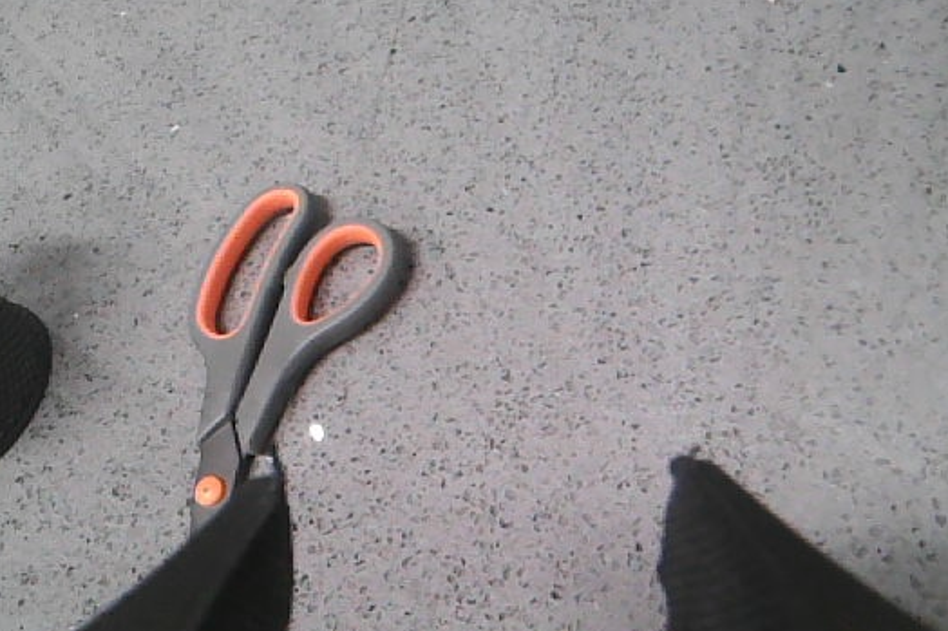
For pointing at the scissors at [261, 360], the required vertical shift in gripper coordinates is down.
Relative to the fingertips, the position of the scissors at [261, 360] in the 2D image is higher.
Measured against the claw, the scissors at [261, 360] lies left.
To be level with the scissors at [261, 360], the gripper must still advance 7.2 in.
